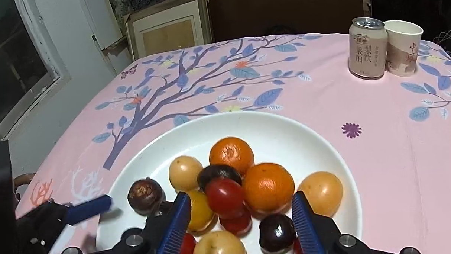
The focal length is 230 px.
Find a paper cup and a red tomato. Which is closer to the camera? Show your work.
Paper cup: pixel (404, 35), depth ≈ 25.6 cm
Red tomato: pixel (225, 194), depth ≈ 16.7 cm
Depths: 16.7 < 25.6
Answer: red tomato
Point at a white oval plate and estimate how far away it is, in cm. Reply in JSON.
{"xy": [276, 139], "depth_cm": 25.3}
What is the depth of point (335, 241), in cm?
7.7
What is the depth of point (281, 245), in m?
0.163
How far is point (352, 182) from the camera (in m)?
0.177
